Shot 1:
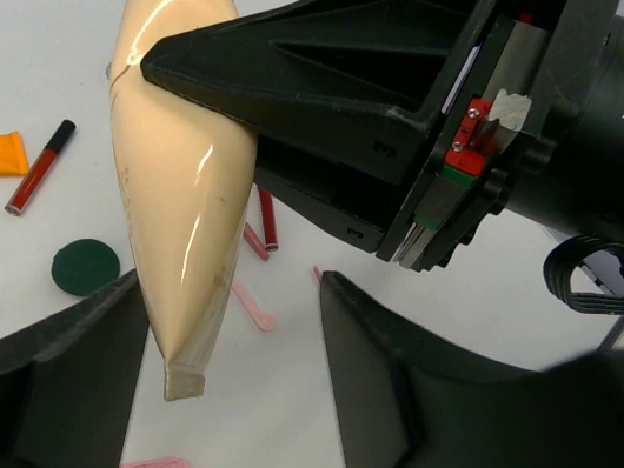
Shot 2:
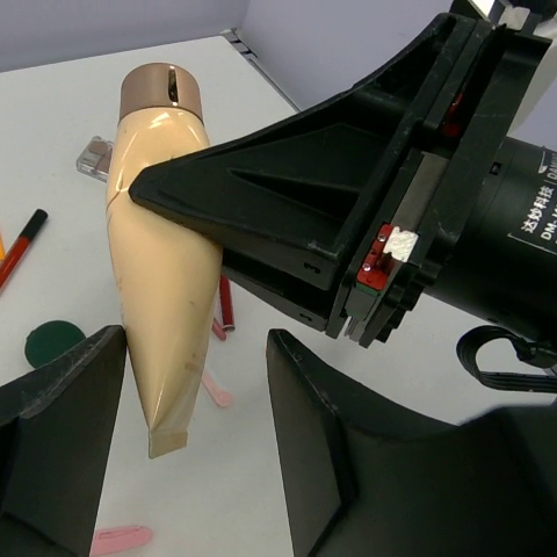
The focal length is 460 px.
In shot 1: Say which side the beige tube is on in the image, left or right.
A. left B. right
A
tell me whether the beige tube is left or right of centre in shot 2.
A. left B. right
A
